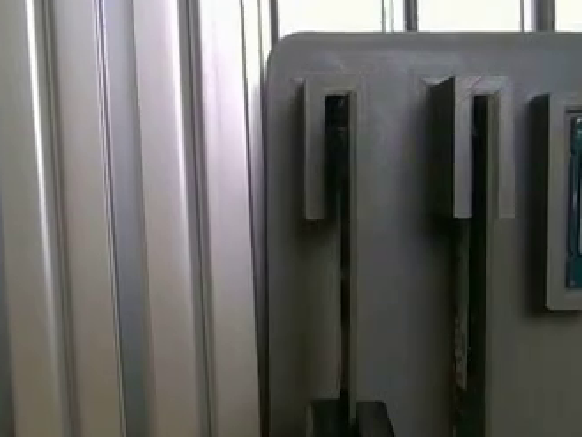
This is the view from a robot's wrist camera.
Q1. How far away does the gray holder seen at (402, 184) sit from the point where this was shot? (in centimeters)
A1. 19

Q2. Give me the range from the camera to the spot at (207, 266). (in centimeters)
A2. 20

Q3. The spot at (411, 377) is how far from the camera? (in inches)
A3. 8

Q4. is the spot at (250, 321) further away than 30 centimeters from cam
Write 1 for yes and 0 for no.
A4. 0

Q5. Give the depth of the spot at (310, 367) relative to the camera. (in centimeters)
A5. 19

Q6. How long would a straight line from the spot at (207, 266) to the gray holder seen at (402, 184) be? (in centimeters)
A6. 6

